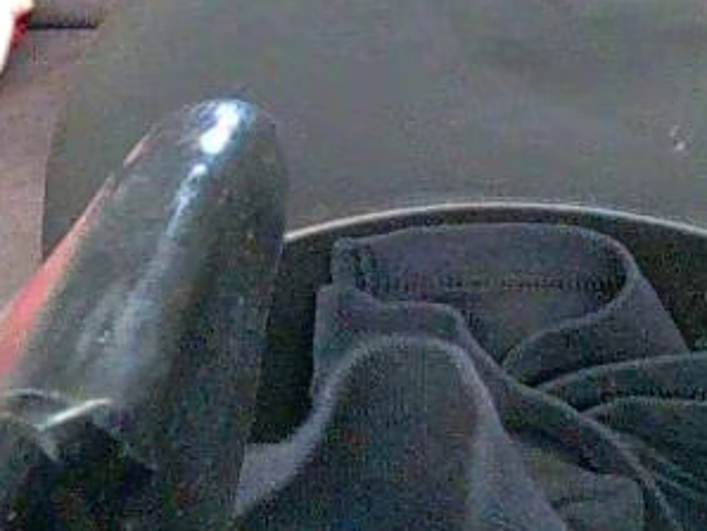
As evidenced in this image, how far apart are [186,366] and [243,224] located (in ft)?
0.059

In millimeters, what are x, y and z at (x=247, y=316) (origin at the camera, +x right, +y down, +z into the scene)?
(-8, 4, 79)

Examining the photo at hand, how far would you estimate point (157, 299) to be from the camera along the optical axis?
0.065 meters

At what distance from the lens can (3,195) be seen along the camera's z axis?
78.1 centimetres

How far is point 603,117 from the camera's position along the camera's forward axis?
0.353 meters

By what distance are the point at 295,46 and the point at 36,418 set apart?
0.343 metres

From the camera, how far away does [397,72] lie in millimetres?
376

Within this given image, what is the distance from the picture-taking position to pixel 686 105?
34.7 centimetres

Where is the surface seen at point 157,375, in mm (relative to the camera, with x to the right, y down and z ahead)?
(-12, 7, 63)

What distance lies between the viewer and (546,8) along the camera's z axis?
1.183 feet

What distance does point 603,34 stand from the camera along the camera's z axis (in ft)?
1.165

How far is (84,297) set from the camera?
2.55 inches

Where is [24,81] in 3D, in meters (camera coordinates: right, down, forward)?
(-0.309, -0.173, 0.912)

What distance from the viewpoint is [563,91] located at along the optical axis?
0.358 metres
